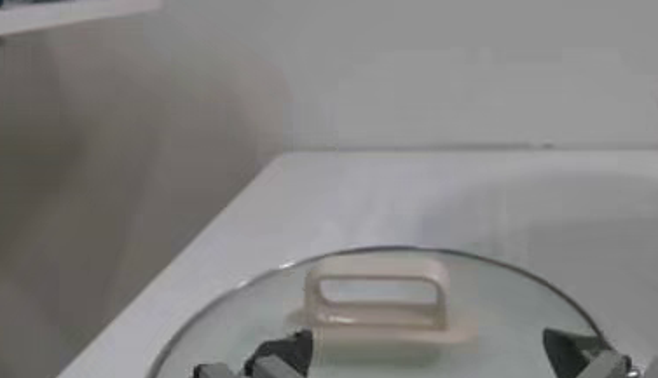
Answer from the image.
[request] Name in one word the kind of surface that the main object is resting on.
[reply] Table
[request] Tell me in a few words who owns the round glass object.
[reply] Can't tell from the photo
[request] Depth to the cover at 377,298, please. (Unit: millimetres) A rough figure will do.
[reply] 341
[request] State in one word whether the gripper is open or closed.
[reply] Open
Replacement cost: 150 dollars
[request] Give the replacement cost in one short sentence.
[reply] The replacement cost is 150 dollars.
